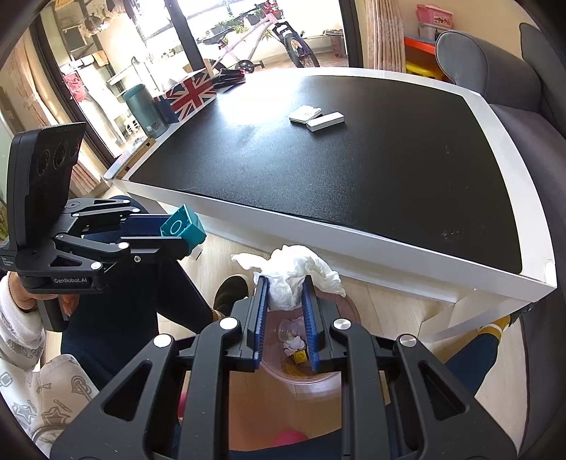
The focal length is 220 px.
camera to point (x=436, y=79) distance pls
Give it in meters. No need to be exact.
0.86 m
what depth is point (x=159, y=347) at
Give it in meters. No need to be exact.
0.06 m
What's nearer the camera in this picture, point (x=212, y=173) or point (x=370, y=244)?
point (x=370, y=244)
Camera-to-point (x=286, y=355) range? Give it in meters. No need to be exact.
0.50 m
